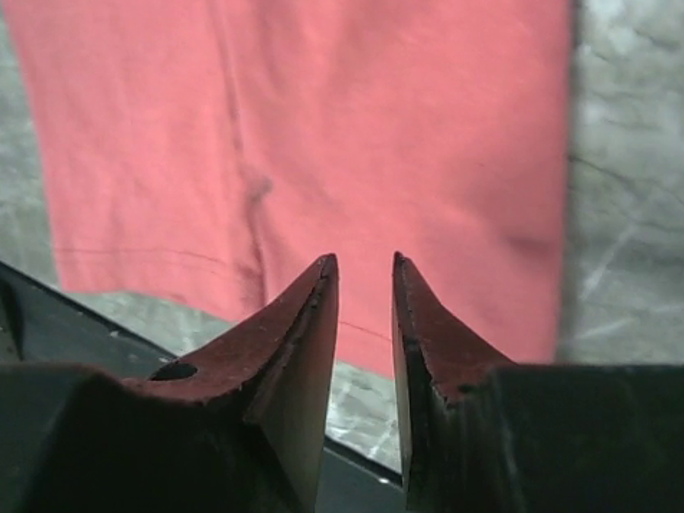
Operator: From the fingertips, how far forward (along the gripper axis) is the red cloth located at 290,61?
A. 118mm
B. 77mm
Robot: B
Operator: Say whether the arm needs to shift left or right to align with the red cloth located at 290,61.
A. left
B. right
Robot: A
